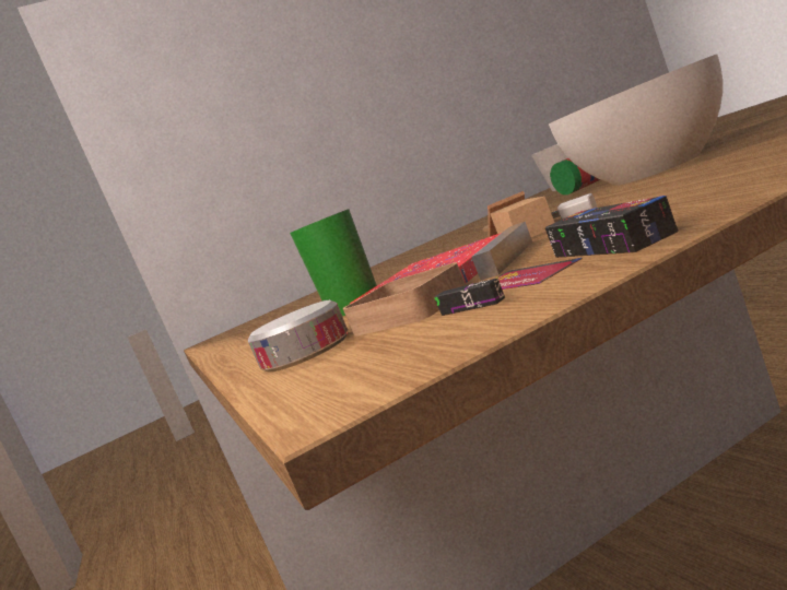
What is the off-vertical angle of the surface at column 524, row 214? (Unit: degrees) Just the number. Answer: 0
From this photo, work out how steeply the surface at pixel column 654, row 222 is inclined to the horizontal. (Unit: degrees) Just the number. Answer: 90
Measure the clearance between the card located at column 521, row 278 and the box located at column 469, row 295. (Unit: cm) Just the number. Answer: 2.4
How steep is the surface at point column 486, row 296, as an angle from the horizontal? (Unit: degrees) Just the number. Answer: 90
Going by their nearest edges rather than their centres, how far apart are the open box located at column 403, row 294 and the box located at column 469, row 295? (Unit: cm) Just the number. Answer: 1.8
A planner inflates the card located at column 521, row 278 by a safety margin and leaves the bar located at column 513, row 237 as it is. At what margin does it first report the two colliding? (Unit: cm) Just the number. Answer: 0.7
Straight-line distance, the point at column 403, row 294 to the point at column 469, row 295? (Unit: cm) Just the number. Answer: 6.2
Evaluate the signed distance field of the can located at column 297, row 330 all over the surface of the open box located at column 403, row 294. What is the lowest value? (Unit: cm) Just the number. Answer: 0.5
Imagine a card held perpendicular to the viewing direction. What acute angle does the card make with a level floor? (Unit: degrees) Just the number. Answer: 82
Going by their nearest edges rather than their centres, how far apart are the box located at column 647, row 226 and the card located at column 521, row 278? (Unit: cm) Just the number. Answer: 0.5
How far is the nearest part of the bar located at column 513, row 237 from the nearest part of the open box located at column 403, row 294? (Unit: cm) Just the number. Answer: 2.1
